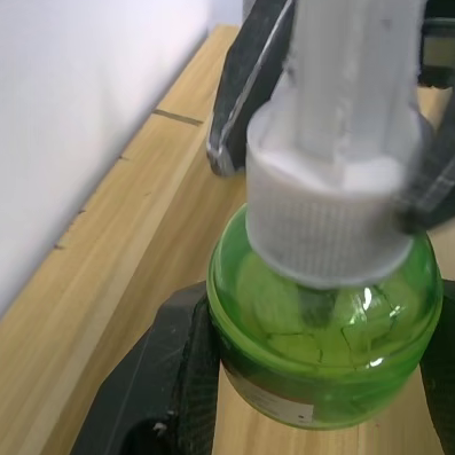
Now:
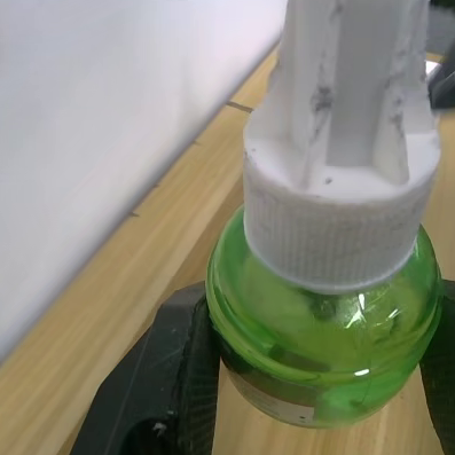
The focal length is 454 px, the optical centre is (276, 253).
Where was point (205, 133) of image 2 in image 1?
[133, 146]
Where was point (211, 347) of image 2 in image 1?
on the gripper
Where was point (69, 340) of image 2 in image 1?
out of view
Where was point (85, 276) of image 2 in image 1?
[7, 325]
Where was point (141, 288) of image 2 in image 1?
[75, 332]
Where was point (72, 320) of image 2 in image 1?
out of view
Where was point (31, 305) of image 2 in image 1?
out of view
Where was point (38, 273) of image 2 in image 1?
out of view
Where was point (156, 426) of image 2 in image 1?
on the gripper
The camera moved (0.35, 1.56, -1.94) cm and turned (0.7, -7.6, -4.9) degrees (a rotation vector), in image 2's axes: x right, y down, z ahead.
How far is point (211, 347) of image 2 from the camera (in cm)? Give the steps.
In image 1: it moves with the camera, so can't triangulate
Depth ≈ 7.8 cm
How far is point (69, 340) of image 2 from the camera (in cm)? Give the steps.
In image 1: out of view, so can't triangulate
Depth ≈ 23.7 cm
